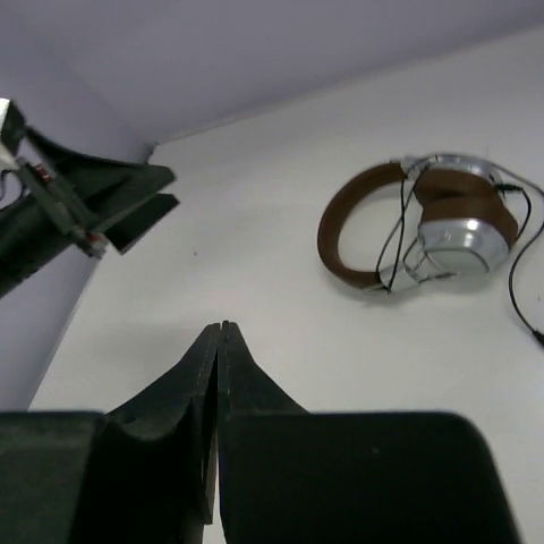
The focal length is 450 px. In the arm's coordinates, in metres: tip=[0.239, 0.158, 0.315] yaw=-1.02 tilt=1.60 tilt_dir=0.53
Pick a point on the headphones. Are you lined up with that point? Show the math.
Headphones: at (468, 232)
Going straight down, the gripper lands at: (459, 515)
Offset right in the image ~ 0.086 m
Offset up in the image ~ 0.186 m
Image right, in the arm's axes = (cos(yaw), sin(yaw)) = (cos(-1.02), sin(-1.02)) = (0.523, -0.852)
Image up, in the arm's axes = (-sin(yaw), cos(yaw)) = (0.852, 0.523)
Move = offset right * image right + offset up * image up = 0.086 * (0.523, -0.852) + 0.186 * (0.852, 0.523) = (0.203, 0.024) m
Target = tip + move = (0.239, 0.158) + (0.203, 0.024) = (0.442, 0.182) m
Distance to move = sqrt(0.203**2 + 0.024**2) = 0.204 m
Lined up (within 0.02 m)? 0.204 >= 0.02, so no
